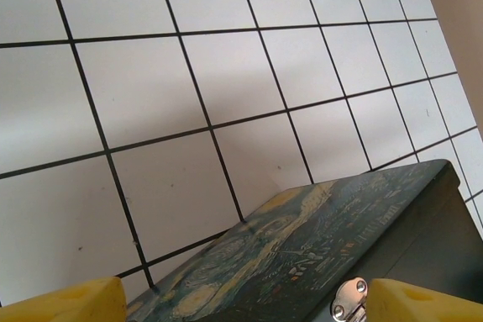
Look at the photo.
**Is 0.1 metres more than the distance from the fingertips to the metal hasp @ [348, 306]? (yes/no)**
yes

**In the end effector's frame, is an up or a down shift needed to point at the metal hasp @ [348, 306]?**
down

